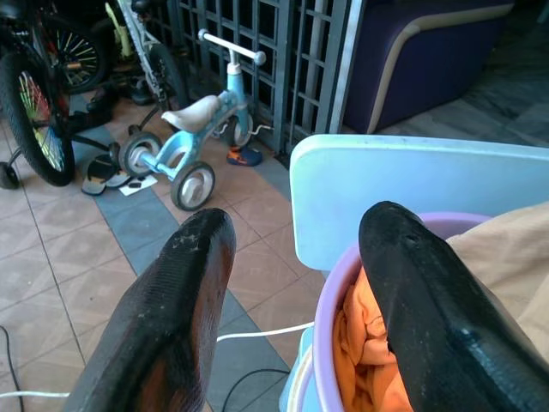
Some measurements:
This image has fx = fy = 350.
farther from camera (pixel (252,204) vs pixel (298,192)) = Pixel (252,204).
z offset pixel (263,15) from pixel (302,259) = 0.759 metres.
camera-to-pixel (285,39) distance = 1.145 metres.
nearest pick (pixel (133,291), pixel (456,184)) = Pixel (133,291).
